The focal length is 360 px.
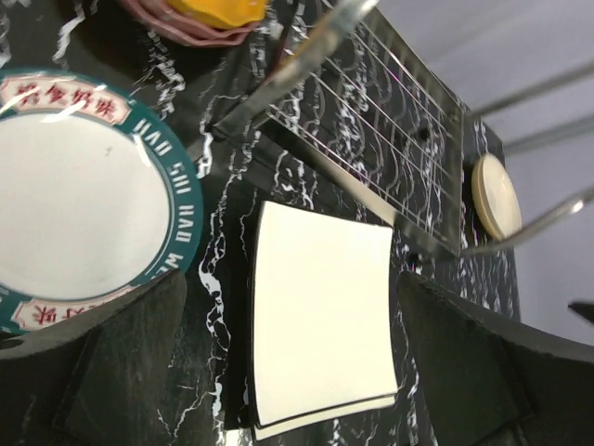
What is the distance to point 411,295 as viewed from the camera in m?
0.131

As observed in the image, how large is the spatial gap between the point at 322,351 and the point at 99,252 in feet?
0.788

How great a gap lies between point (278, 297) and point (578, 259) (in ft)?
2.573

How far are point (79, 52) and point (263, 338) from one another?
30.3cm

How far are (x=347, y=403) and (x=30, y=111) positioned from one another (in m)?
0.406

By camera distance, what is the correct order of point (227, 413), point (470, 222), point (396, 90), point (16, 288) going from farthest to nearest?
point (470, 222) > point (396, 90) > point (227, 413) > point (16, 288)

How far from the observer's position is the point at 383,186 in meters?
0.571

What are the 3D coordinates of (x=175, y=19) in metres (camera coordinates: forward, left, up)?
(0.327, 0.112, 0.189)

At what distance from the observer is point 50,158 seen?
27.5 centimetres

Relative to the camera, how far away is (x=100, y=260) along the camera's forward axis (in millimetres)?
285

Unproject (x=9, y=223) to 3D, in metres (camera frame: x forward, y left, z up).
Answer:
(0.252, 0.203, 0.002)

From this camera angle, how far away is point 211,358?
338 mm

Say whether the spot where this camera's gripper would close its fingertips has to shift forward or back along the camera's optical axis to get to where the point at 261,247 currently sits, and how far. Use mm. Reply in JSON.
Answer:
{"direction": "forward", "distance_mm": 207}

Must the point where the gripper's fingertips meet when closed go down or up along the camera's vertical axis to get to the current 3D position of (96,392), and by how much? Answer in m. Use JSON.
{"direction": "down", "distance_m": 0.018}

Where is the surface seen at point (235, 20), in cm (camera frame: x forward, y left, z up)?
(35.8, 6.3, 20.5)

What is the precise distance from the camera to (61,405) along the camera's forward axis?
6.8cm

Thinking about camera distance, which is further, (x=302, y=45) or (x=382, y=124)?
(x=382, y=124)

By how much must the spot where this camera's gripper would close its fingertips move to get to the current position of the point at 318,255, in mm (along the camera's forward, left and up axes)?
(256, -25, -14)

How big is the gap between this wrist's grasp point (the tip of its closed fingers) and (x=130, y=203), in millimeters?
216

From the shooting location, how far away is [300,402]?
358 mm

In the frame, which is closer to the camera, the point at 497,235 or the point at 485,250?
the point at 485,250

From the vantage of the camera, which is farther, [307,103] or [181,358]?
[307,103]

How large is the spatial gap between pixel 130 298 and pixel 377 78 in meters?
0.609

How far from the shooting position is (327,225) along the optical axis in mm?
420

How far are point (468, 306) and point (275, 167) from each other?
354mm

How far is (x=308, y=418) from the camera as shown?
1.204 ft

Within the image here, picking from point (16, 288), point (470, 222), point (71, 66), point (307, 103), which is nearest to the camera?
point (16, 288)
